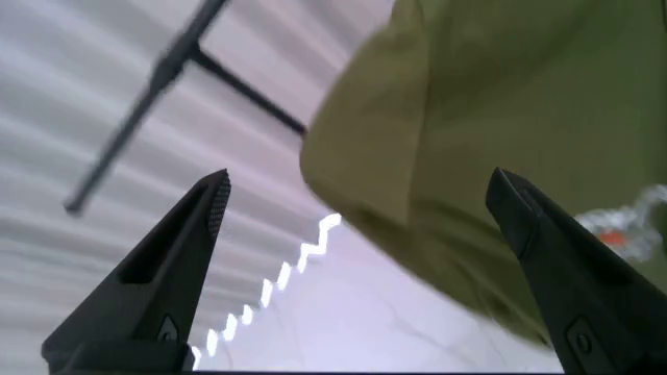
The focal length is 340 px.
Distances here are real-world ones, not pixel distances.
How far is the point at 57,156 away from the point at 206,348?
147.4 cm

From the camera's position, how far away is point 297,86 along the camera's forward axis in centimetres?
126.2

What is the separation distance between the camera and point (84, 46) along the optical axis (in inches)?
37.31

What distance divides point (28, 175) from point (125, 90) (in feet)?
1.483

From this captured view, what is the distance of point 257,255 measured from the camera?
5.620ft

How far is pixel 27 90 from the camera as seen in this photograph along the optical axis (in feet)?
3.173

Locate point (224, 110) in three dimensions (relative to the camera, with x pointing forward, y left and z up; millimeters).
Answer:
(1216, 377, 282)

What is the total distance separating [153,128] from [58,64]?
30.5cm

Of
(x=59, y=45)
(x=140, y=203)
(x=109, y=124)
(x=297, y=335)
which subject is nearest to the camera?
(x=59, y=45)

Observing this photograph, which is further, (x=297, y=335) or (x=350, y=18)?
(x=297, y=335)

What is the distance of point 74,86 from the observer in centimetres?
100.2

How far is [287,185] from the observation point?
1.528 metres

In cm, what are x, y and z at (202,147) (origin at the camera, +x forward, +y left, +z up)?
(127.4, 47.8, 15.7)

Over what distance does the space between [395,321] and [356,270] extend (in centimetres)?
30.7

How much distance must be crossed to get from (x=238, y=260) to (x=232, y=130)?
72.0 centimetres

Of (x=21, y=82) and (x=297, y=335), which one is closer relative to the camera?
(x=21, y=82)

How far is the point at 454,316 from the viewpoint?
1.164 meters

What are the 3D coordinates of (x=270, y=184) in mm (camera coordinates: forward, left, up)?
(1492, 258, 18)

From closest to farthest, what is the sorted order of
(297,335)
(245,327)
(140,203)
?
(140,203)
(297,335)
(245,327)

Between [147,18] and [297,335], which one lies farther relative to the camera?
[297,335]

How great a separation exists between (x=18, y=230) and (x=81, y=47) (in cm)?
74.8

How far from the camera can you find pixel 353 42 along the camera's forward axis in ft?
3.962

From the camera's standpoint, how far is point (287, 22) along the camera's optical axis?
1.101 meters
